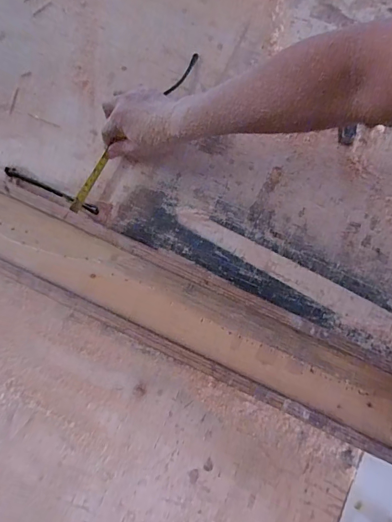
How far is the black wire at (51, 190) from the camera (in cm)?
56.0
